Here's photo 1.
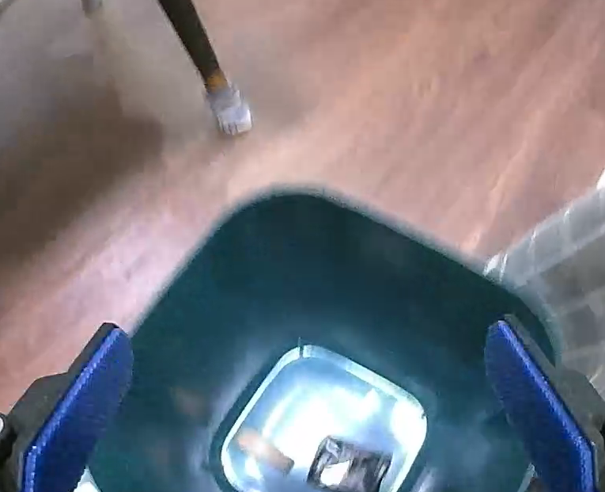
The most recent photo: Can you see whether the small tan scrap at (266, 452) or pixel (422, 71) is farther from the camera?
Pixel (422, 71).
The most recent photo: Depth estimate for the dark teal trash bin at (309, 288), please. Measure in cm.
42.1 centimeters.
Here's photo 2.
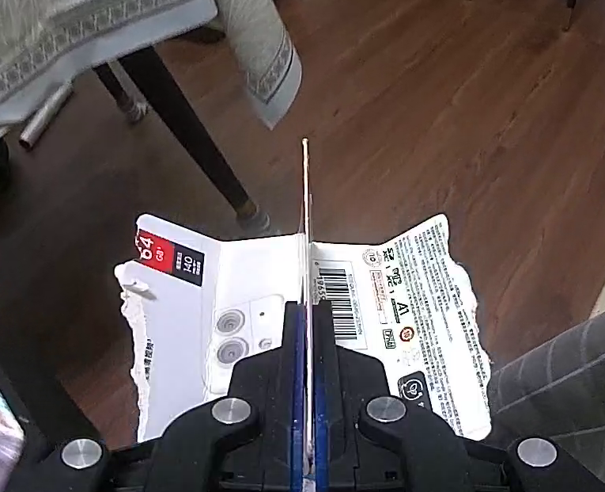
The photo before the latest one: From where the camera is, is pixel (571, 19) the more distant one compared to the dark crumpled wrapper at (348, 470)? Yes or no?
Yes.
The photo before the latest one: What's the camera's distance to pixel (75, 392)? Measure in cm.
8.6 centimeters.
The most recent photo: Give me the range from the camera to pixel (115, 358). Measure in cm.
72.1 centimeters.
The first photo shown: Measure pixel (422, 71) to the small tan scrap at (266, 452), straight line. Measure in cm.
61.2 centimeters.
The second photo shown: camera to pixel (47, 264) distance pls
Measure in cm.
86.9 centimeters.
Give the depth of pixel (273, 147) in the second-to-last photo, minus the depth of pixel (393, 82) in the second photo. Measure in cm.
-31.5 centimeters.
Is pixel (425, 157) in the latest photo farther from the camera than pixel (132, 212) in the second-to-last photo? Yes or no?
Yes.
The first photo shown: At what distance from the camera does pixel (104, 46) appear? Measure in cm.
81.8 centimeters.
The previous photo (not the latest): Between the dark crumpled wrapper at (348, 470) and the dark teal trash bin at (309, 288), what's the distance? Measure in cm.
19.5 centimeters.
